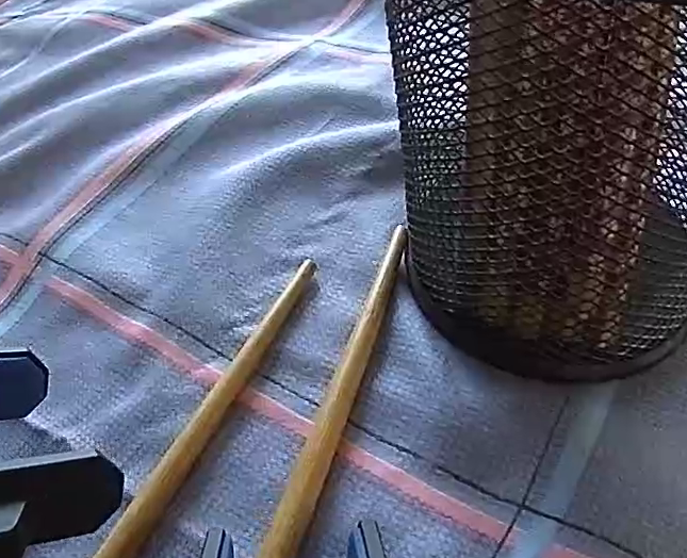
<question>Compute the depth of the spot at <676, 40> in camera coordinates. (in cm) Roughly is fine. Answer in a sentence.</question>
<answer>The camera sees the spot at <676, 40> at a depth of 9 cm.</answer>
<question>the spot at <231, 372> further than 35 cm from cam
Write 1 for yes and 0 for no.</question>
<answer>0</answer>
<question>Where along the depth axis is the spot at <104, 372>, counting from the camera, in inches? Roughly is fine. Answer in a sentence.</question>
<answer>Relative to the camera, the spot at <104, 372> sits at a depth of 6 in.</answer>
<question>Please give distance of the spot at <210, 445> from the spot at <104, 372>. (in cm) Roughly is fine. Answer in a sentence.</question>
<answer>The actual distance between the spot at <210, 445> and the spot at <104, 372> is close to 4 cm.</answer>
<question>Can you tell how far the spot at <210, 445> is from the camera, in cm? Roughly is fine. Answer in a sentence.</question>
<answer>The distance between the lens and the spot at <210, 445> is 14 cm.</answer>
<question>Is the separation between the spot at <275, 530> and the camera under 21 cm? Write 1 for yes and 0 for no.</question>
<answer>1</answer>
